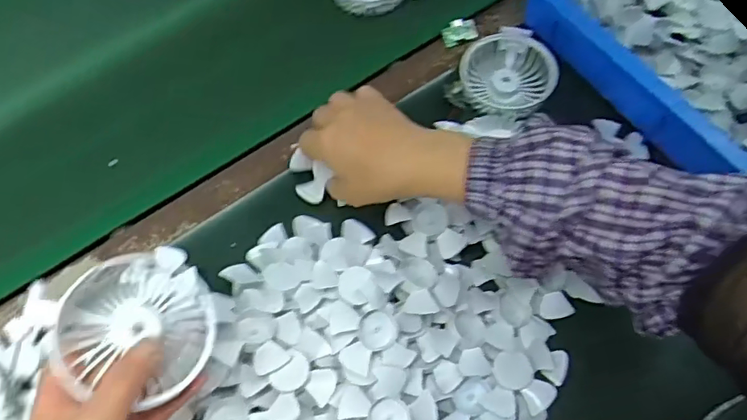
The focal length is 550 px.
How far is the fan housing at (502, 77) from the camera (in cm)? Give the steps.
Endpoints: (458, 72), (559, 72)
Actual span ≈ 10.0 cm
Span in pixels = 559 − 458 = 101 px
Distance from the camera = focal length × actual span ÷ span in pixels = 550 × 10.0 ÷ 101 = 54.5 cm
